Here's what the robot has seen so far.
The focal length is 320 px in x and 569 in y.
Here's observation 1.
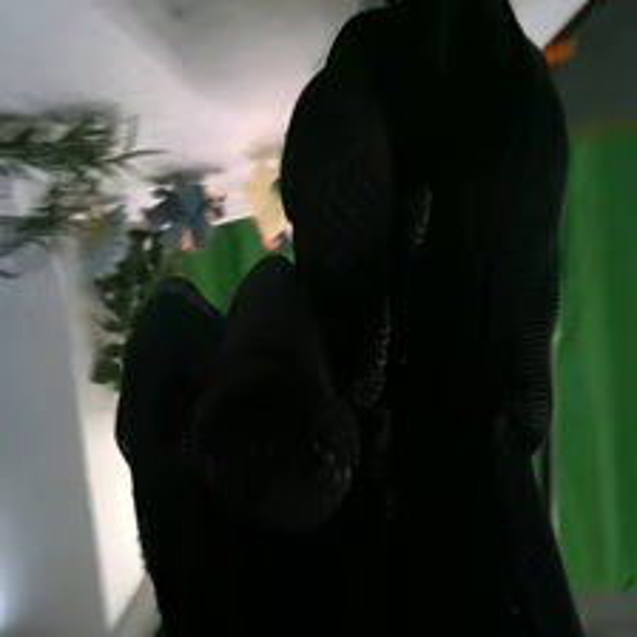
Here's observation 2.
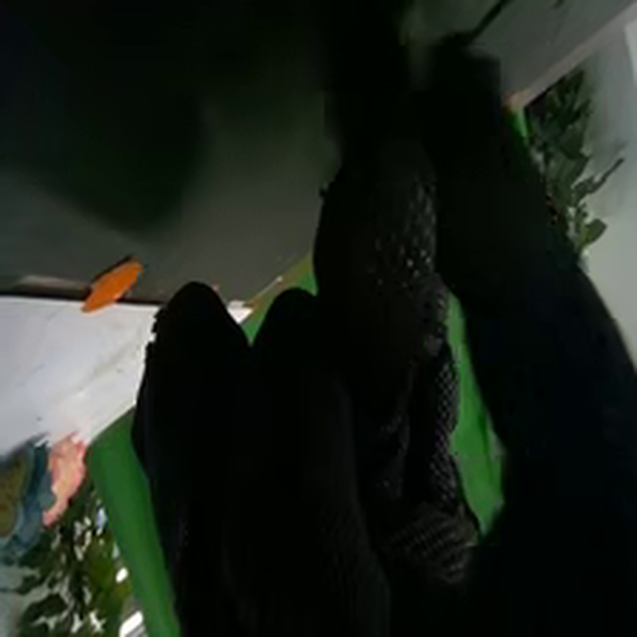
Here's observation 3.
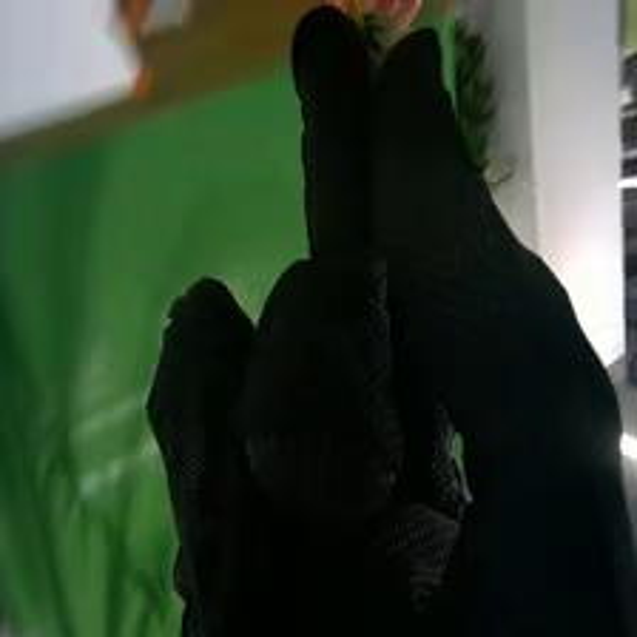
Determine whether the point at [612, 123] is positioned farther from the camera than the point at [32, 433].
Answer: Yes.
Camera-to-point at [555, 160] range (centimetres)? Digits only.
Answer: 253
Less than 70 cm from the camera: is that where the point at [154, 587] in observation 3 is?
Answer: No.
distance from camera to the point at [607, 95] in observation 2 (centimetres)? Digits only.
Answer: 230
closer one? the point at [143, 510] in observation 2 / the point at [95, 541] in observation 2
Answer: point at [143, 510] in observation 2
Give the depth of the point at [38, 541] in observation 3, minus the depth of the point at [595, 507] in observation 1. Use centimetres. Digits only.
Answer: -20
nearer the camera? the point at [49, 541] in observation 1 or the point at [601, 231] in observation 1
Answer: point at [601, 231] in observation 1
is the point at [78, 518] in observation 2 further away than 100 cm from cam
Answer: Yes.
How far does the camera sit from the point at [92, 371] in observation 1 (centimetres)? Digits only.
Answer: 288
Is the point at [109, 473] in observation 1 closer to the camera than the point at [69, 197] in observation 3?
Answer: No.
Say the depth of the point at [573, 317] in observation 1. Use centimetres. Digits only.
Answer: 128
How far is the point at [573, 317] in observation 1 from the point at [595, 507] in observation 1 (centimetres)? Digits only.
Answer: 46
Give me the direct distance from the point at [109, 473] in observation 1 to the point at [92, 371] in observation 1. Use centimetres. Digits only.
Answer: 59
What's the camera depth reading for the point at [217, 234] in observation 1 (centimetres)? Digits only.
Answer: 151
